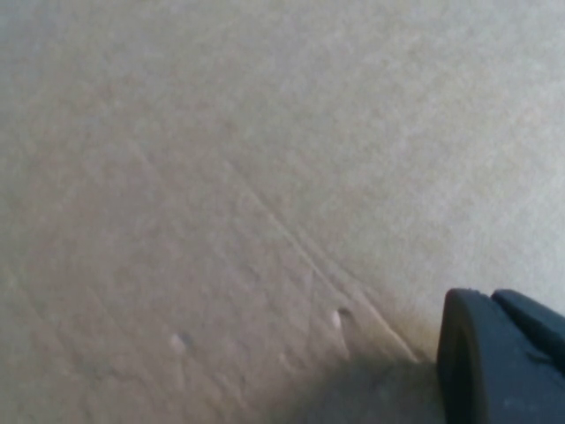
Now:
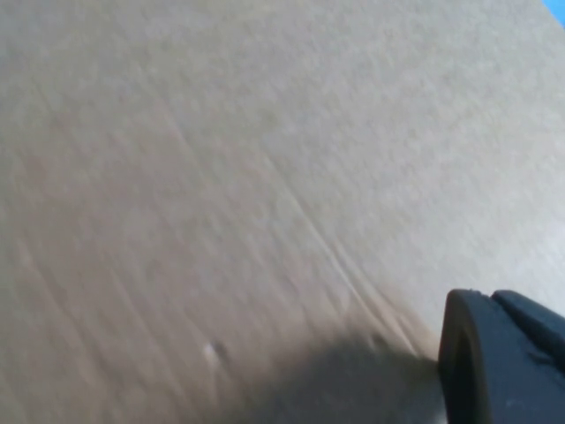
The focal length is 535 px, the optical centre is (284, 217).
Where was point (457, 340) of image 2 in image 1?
on the gripper
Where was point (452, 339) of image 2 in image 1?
on the gripper
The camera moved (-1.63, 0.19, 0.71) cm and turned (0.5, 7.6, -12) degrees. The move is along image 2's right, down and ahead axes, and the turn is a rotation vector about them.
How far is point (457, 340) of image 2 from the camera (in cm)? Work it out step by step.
Same point in image 1: it moves with the camera, so can't triangulate
Estimated depth ≈ 10.5 cm
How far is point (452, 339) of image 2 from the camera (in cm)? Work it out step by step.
Same point in image 1: it moves with the camera, so can't triangulate
Estimated depth ≈ 10.9 cm
